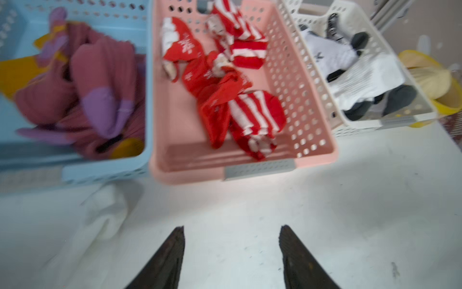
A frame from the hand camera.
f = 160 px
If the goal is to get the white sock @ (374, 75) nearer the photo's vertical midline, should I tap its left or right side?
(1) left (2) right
2
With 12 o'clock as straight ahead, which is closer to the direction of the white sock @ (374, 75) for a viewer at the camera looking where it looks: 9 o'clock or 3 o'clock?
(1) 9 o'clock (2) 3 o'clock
2
